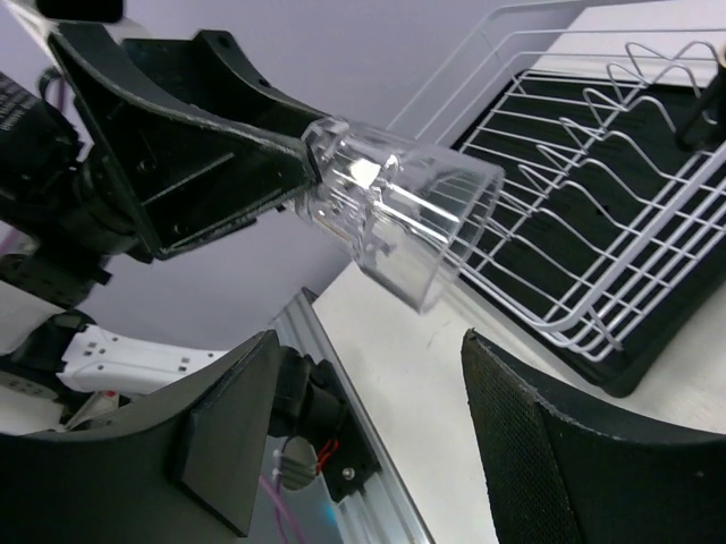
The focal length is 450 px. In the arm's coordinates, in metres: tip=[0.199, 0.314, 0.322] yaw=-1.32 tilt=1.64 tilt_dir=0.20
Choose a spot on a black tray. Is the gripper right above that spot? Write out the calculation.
Black tray: pixel (618, 373)
Spot straight below the gripper: (638, 533)
Offset right in the picture ≈ 0.037 m, after correcting for the viewing angle (in raw pixels, the point is left of the landing spot)
Offset up in the picture ≈ 0.095 m
Picture right, in the arm's axes = (cos(yaw), sin(yaw)) = (cos(-1.32), sin(-1.32)) = (0.248, -0.969)
Picture up, in the arm's axes = (-sin(yaw), cos(yaw)) = (0.969, 0.248)
Move = offset right × picture right + offset up × picture up = 0.037 × (0.248, -0.969) + 0.095 × (0.969, 0.248) = (0.101, -0.012) m
Target = tip + move = (0.199, 0.314) + (0.101, -0.012) = (0.300, 0.302) m
Distance to move = √(0.101² + (-0.012)²) = 0.102 m
Lined up (within 0.02 m)? 0.102 ≥ 0.02, so no
